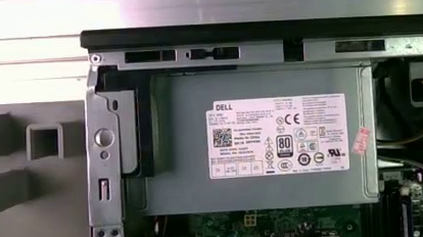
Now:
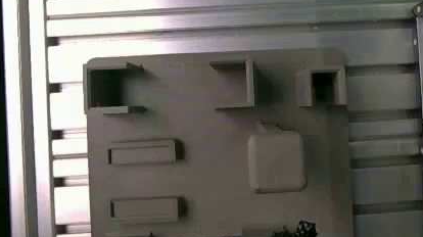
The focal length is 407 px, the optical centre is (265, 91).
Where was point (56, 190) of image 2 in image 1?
out of view
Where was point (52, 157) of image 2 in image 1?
out of view
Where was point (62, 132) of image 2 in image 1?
out of view
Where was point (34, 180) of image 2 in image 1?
out of view
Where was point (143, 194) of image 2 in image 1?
out of view
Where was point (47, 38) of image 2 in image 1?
out of view
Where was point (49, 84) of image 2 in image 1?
out of view
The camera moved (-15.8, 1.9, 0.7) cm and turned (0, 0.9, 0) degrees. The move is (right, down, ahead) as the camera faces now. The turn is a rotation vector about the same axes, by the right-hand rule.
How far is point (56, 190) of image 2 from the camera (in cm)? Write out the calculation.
Match in image 1: out of view, so can't triangulate
Estimated depth: about 35.3 cm
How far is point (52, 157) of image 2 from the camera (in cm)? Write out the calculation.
Match in image 1: out of view, so can't triangulate
Estimated depth: about 35.4 cm
